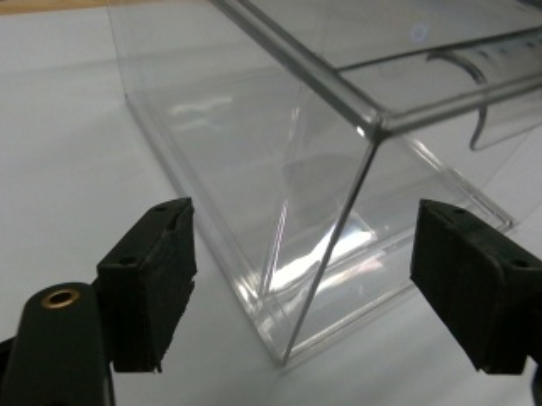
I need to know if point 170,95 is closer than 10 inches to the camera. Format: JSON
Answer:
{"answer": true}
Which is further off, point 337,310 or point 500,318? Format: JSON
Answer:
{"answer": "point 337,310"}
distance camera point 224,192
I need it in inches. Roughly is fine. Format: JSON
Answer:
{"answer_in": 5}
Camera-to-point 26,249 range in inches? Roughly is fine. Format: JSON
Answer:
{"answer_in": 6}
